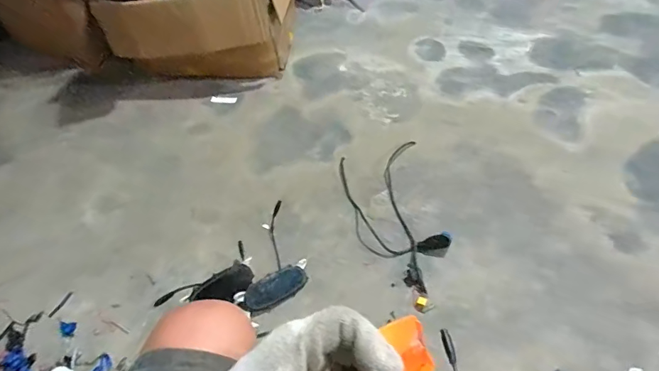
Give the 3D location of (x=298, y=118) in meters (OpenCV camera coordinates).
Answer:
(-0.082, -0.178, 1.148)

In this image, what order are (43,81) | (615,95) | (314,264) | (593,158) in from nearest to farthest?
(314,264), (593,158), (615,95), (43,81)

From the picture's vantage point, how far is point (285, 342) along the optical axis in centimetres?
29.2

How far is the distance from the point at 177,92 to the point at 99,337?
68.8 cm

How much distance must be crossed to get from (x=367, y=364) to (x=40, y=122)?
4.182ft

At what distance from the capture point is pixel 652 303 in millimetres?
834

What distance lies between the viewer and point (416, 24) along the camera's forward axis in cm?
138.5

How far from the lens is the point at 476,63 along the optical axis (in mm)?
1239

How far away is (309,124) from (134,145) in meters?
0.483

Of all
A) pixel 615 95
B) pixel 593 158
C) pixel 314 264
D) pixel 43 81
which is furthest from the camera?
pixel 43 81

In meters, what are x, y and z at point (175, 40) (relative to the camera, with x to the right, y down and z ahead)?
(-0.403, -0.379, 1.135)

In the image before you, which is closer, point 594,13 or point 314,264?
point 314,264

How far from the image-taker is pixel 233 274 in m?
0.863

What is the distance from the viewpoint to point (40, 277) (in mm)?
934

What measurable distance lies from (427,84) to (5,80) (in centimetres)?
118.1

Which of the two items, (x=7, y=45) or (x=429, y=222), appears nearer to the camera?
(x=429, y=222)

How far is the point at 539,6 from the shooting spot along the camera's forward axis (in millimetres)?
1386

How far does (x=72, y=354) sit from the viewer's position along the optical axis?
79.6cm

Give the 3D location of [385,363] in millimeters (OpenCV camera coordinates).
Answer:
(36, 113, 276)

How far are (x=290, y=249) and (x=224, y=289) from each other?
0.514 feet

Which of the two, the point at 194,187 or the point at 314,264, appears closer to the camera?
the point at 314,264

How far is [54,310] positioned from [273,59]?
0.788 meters

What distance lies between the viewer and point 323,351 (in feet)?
0.953
